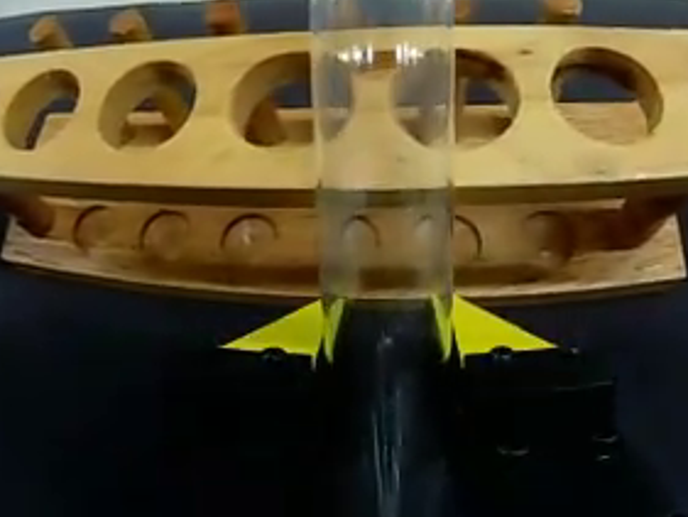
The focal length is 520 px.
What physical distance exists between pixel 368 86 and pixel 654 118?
0.180 feet

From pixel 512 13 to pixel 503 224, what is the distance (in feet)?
0.326

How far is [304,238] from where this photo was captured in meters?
0.157

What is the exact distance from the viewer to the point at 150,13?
0.214 m

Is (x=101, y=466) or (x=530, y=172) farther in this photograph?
(x=101, y=466)

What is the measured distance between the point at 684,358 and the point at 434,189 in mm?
118

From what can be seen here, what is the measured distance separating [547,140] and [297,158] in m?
0.042

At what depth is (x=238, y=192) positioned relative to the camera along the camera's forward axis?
0.295 feet

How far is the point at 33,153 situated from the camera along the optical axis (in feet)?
0.315

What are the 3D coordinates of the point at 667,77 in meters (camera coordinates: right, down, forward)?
(0.061, -0.031, 0.080)

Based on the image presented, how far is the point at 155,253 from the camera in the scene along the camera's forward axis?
0.163 meters

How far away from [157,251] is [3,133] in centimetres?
7.1

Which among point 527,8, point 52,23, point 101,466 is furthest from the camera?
point 527,8

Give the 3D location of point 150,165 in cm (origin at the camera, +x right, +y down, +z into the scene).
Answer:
(-3.6, -1.6, 9.1)

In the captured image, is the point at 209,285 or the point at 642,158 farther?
the point at 209,285

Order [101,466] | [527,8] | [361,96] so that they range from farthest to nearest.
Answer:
[527,8], [101,466], [361,96]

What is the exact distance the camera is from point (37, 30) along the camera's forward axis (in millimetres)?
126

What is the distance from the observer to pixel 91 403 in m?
0.160

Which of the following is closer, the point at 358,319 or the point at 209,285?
the point at 358,319

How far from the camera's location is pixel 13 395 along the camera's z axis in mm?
163

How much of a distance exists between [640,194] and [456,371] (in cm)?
4.5

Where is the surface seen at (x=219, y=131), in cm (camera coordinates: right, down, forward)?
(-2.3, -2.2, 9.1)

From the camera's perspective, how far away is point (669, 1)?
0.179 metres
